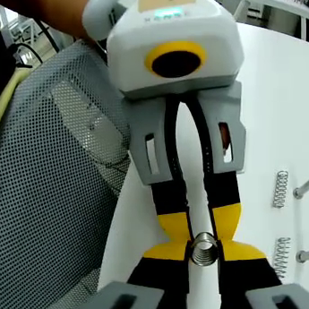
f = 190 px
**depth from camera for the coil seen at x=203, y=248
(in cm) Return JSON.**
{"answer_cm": 11.2}

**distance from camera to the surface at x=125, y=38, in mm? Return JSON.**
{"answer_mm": 65}

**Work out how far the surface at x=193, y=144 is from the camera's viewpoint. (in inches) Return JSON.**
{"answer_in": 10.5}

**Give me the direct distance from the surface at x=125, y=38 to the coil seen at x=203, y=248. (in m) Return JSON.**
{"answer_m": 0.126}

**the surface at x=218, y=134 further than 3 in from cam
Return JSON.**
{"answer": true}

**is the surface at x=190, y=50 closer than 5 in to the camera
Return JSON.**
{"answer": true}

